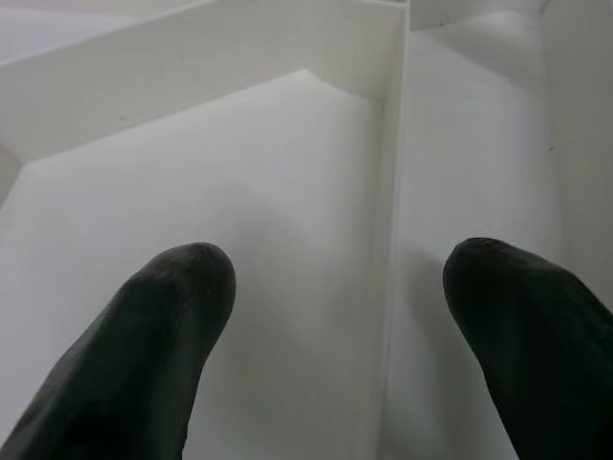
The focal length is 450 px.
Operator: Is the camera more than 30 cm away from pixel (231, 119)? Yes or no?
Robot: no
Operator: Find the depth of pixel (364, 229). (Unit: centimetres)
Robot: The camera is separated from pixel (364, 229) by 13.0 cm.
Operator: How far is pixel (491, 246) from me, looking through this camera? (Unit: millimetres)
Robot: Pixel (491, 246) sits 91 mm from the camera.
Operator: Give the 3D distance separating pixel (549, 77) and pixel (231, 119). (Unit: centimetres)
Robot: The vector from pixel (549, 77) to pixel (231, 119) has a length of 10.9 cm.
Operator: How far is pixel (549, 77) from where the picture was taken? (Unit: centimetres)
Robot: The range from the camera to pixel (549, 77) is 15.4 cm.
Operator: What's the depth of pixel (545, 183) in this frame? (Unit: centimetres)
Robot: Looking through the camera, pixel (545, 183) is about 13.0 cm away.
